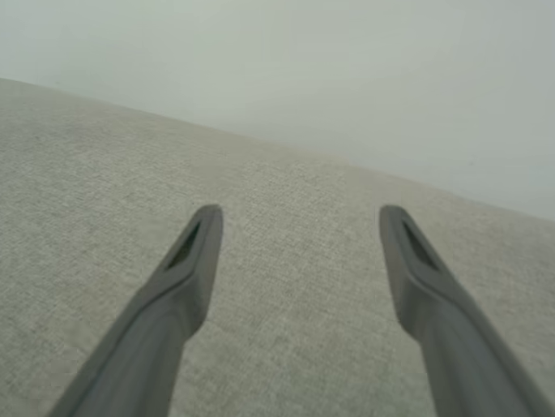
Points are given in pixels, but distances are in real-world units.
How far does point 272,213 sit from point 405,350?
105 mm

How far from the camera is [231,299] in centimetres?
16.1

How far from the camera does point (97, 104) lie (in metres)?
0.40

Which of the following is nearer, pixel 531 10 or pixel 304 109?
pixel 531 10

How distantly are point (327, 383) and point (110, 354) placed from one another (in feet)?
0.27

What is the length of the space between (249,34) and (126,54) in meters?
0.22

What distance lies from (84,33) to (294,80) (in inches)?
14.72

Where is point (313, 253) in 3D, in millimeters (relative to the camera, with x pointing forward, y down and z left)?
(192, 22, -17)

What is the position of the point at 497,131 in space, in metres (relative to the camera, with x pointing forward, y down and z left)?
(0.401, -0.081, -0.233)

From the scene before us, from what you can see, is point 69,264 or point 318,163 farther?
point 318,163

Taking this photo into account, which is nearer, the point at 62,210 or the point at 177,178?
the point at 62,210

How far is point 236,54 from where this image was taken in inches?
20.01

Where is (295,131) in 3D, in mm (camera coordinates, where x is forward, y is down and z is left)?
(515, -102, -24)

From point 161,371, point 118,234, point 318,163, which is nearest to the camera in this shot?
point 161,371

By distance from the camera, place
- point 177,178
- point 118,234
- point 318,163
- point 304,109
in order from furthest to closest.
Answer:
point 304,109, point 318,163, point 177,178, point 118,234

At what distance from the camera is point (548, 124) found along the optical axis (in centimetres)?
37.7

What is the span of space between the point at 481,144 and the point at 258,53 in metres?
0.29

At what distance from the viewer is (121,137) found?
1.016ft

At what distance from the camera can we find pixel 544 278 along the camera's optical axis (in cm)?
18.9

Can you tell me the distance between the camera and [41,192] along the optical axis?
223 mm

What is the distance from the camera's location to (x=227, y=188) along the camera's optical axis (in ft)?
0.81

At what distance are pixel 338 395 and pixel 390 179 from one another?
191 mm

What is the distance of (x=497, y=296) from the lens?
173mm
